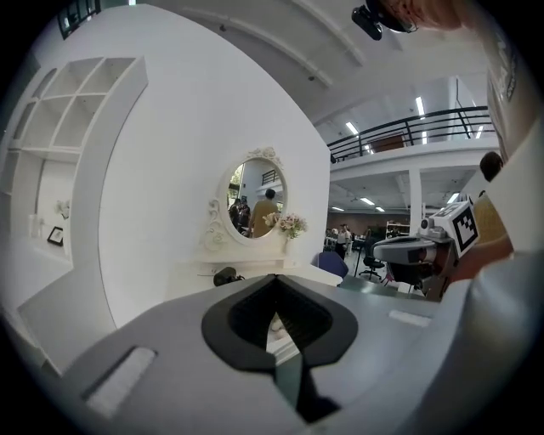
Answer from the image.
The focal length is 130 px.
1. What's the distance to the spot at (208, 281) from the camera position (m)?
~0.538 m
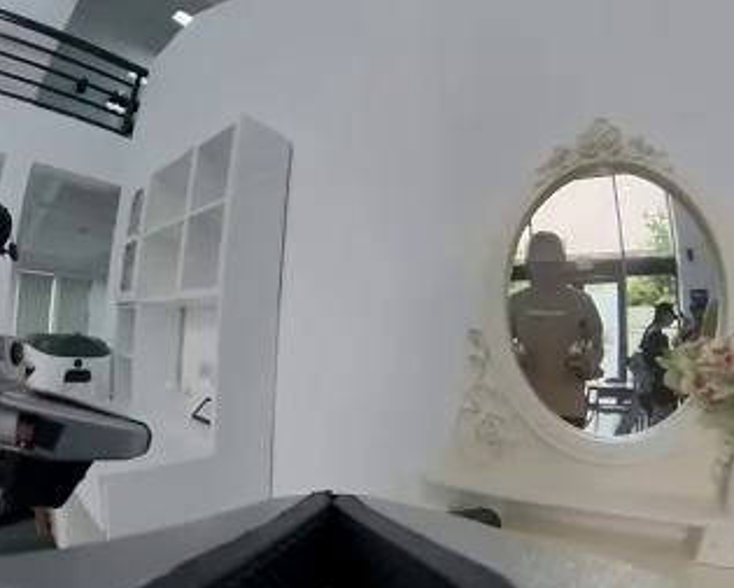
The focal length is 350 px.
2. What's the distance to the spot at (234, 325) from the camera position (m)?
~1.044 m
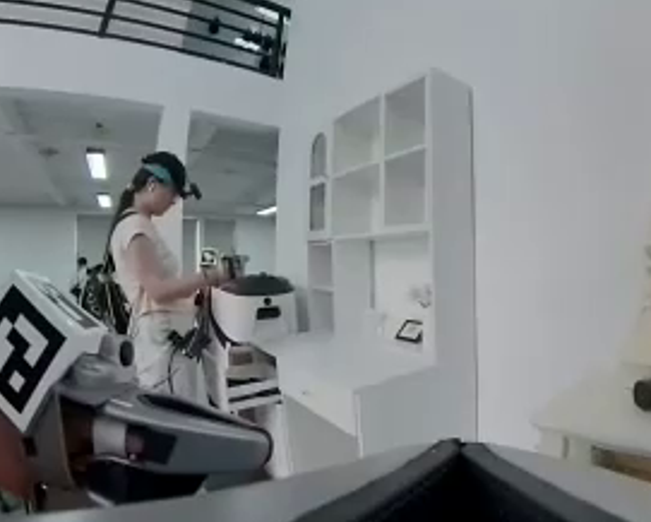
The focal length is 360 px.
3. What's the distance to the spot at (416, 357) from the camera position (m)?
~1.356 m
